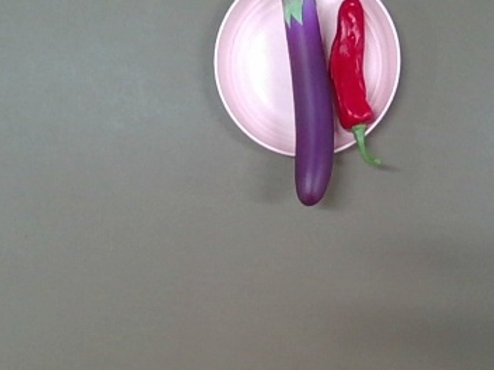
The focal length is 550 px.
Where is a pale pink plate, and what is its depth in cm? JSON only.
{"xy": [253, 79], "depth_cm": 60.0}
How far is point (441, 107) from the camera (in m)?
0.61
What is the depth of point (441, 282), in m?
0.64
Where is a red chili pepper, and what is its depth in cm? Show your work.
Location: (347, 53)
Opposite edges: (342, 3), (358, 146)
Span in the image = √((358 - 342)² + (146 - 3)²) = 144 px
Real span ≈ 14.8 cm
Depth = focal length · real span / span in the image = 550 · 14.8 / 144 = 56.5 cm
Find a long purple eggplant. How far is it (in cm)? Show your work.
Location: (312, 100)
Opposite edges: (292, 82), (328, 79)
Span in the image = √((328 - 292)² + (82 - 79)²) = 36 px
Real span ≈ 3.7 cm
Depth = focal length · real span / span in the image = 550 · 3.7 / 36 = 56.5 cm
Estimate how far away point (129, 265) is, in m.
0.64
